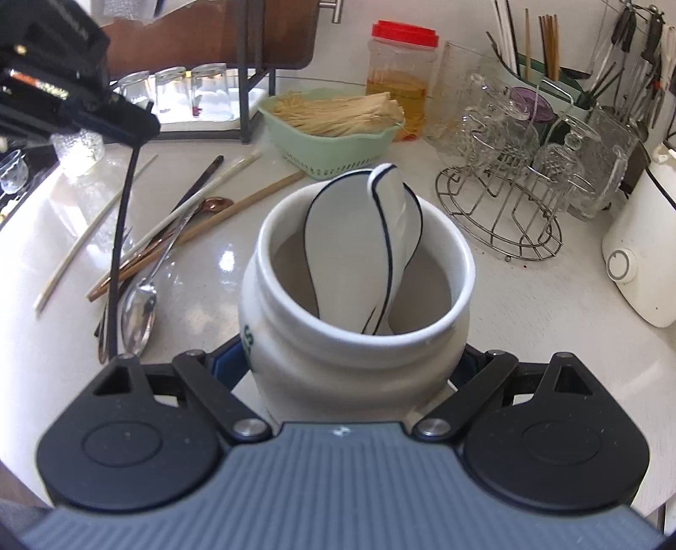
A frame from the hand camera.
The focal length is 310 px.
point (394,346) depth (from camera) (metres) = 0.072
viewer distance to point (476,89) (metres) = 0.323
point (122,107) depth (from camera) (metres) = 0.120
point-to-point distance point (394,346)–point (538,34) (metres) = 0.533
